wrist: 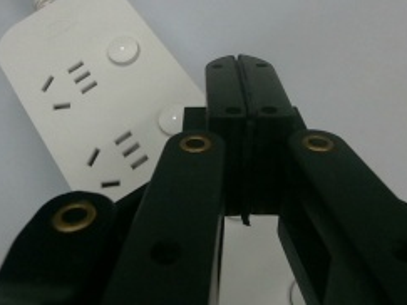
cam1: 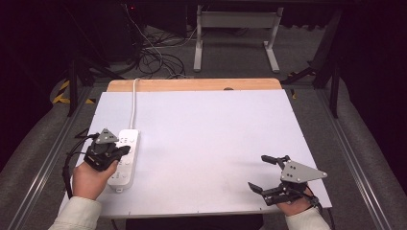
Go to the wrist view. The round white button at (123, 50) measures 0.6 inches across.
